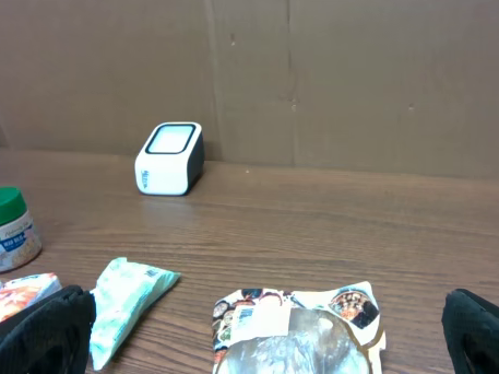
From the end effector fingertips to the teal packet at [131, 282] it is 0.30 meters.
